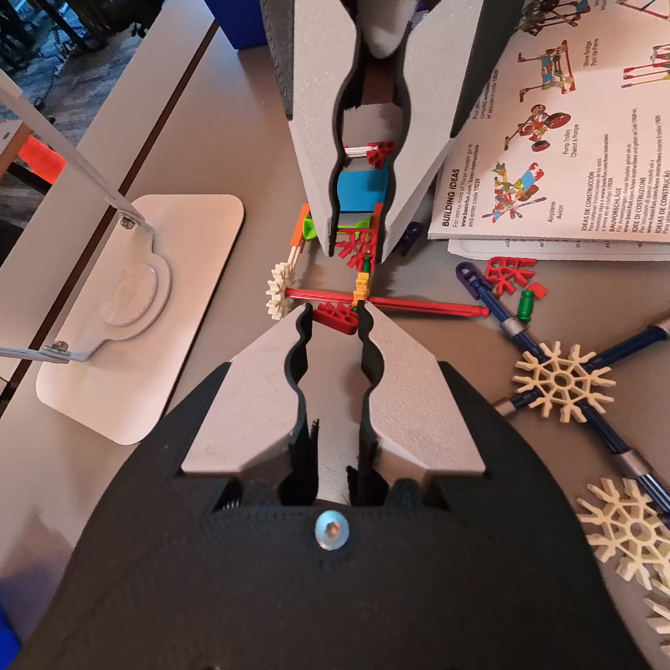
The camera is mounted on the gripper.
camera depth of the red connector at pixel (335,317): 14 cm
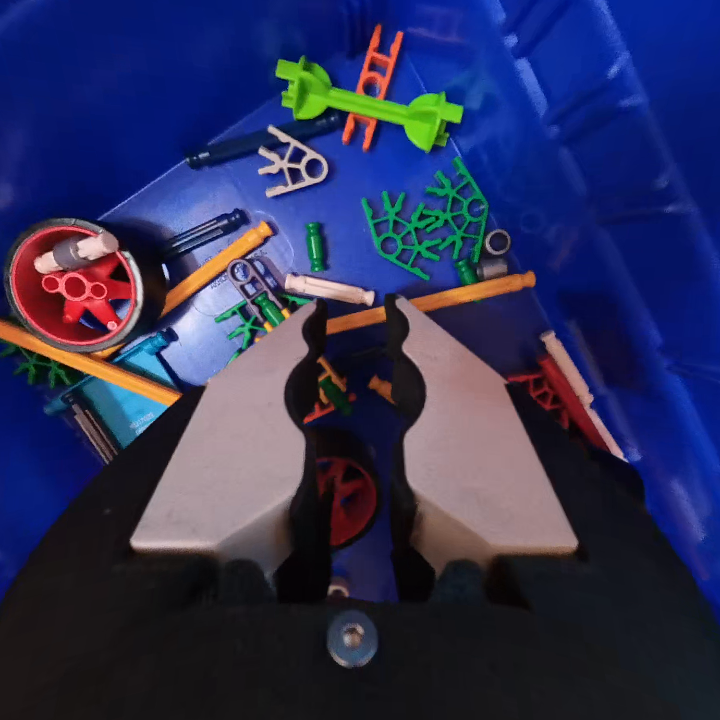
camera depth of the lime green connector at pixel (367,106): 13 cm
